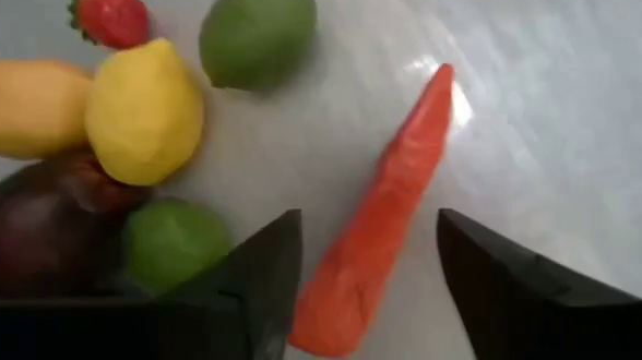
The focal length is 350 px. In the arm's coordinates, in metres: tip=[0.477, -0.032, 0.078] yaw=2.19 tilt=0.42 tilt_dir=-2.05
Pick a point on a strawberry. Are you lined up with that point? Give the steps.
Strawberry: at (111, 14)
Going straight down, the gripper lands at: (381, 209)
Error right in the image ≈ -0.133 m
Error up in the image ≈ 0.094 m
Image right, in the arm's axes = (cos(yaw), sin(yaw)) = (cos(2.19), sin(2.19)) = (-0.580, 0.814)
Image up, in the arm's axes = (-sin(yaw), cos(yaw)) = (-0.814, -0.580)
Move = error right · image right + error up · image up = -0.133 · (-0.580, 0.814) + 0.094 · (-0.814, -0.580) = (0.001, -0.163) m
Target = tip + move = (0.477, -0.032) + (0.001, -0.163) = (0.478, -0.195) m
Distance to move = √(0.001² + (-0.163)²) = 0.163 m
Lined up (within 0.02 m)? 0.163 ≥ 0.02, so no
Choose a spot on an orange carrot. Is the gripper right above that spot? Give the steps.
Orange carrot: at (383, 224)
Going straight down, the gripper lands at: (381, 209)
Error right in the image ≈ 0.000 m
Error up in the image ≈ -0.006 m
Image right, in the arm's axes = (cos(yaw), sin(yaw)) = (cos(2.19), sin(2.19)) = (-0.580, 0.814)
Image up, in the arm's axes = (-sin(yaw), cos(yaw)) = (-0.814, -0.580)
Move = error right · image right + error up · image up = 0.000 · (-0.580, 0.814) + (-0.006) · (-0.814, -0.580) = (0.005, 0.003) m
Target = tip + move = (0.477, -0.032) + (0.005, 0.003) = (0.482, -0.029) m
Distance to move = √(0.005² + 0.003²) = 0.006 m
Lined up (within 0.02 m)? 0.006 < 0.02, so yes
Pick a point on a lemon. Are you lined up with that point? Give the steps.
Lemon: at (143, 109)
Going straight down, the gripper lands at: (381, 209)
Error right in the image ≈ -0.104 m
Error up in the image ≈ 0.043 m
Image right, in the arm's axes = (cos(yaw), sin(yaw)) = (cos(2.19), sin(2.19)) = (-0.580, 0.814)
Image up, in the arm's axes = (-sin(yaw), cos(yaw)) = (-0.814, -0.580)
Move = error right · image right + error up · image up = -0.104 · (-0.580, 0.814) + 0.043 · (-0.814, -0.580) = (0.025, -0.110) m
Target = tip + move = (0.477, -0.032) + (0.025, -0.110) = (0.502, -0.142) m
Distance to move = √(0.025² + (-0.110)²) = 0.113 m
Lined up (within 0.02 m)? 0.113 ≥ 0.02, so no
